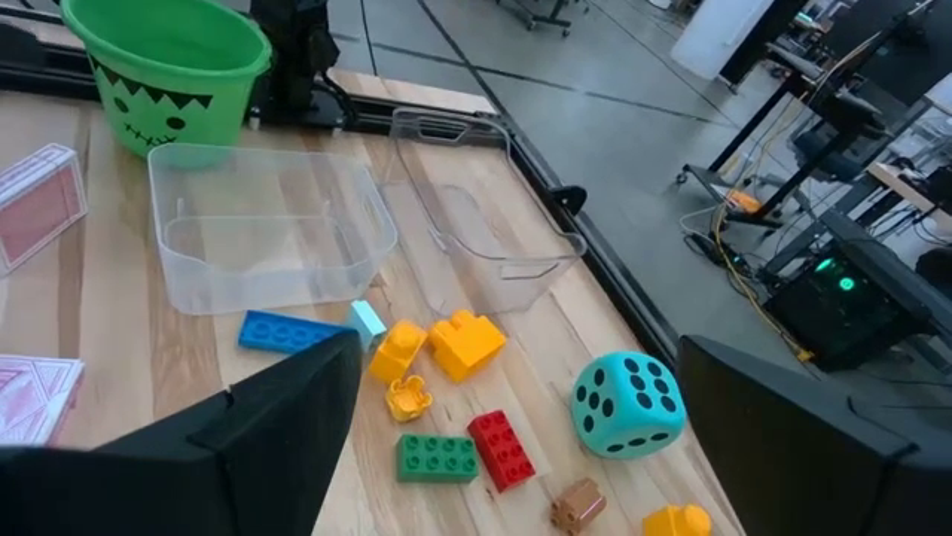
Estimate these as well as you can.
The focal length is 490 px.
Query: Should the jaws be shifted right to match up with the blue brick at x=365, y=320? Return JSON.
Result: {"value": false}
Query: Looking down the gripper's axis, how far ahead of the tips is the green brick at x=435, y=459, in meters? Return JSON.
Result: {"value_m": 0.220}
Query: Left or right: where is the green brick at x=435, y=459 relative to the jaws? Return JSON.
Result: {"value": "left"}
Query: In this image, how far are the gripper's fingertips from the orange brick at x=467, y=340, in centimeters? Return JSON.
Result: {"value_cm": 37.7}
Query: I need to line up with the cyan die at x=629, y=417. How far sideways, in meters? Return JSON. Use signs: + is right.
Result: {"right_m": 0.131}
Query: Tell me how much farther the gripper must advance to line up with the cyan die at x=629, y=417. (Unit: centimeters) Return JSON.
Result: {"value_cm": 27.3}
